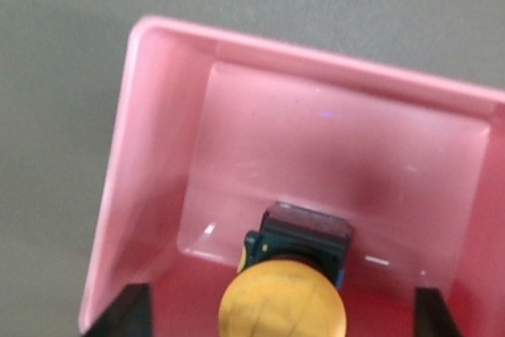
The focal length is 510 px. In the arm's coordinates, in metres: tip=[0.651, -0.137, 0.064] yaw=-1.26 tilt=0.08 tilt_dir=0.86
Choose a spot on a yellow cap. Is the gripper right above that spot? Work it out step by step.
Yellow cap: pixel (280, 316)
Spot straight below the gripper: (286, 305)
Error right in the picture ~ -0.001 m
Error up in the picture ~ 0.001 m
Picture right, in the arm's axes = (cos(yaw), sin(yaw)) = (cos(-1.26), sin(-1.26)) = (0.306, -0.952)
Picture up, in the arm's axes = (-sin(yaw), cos(yaw)) = (0.952, 0.306)
Move = error right * picture right + error up * picture up = -0.001 * (0.306, -0.952) + 0.001 * (0.952, 0.306) = (0.001, 0.001) m
New position = tip + move = (0.651, -0.137) + (0.001, 0.001) = (0.652, -0.136) m
Distance to move = sqrt(0.001**2 + 0.001**2) = 0.001 m
Lined up (within 0.02 m)? 0.001 < 0.02, so yes
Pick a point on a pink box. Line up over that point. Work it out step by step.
Pink box: pixel (451, 176)
Spot straight below the gripper: (286, 305)
Error right in the picture ~ 0.066 m
Error up in the picture ~ 0.030 m
Picture right, in the arm's axes = (cos(yaw), sin(yaw)) = (cos(-1.26), sin(-1.26)) = (0.306, -0.952)
Picture up, in the arm's axes = (-sin(yaw), cos(yaw)) = (0.952, 0.306)
Move = error right * picture right + error up * picture up = 0.066 * (0.306, -0.952) + 0.030 * (0.952, 0.306) = (0.049, -0.054) m
New position = tip + move = (0.651, -0.137) + (0.049, -0.054) = (0.700, -0.191) m
Distance to move = sqrt(0.049**2 + (-0.054)**2) = 0.073 m
Already lined up (within 0.02 m)? 0.073 >= 0.02, so no
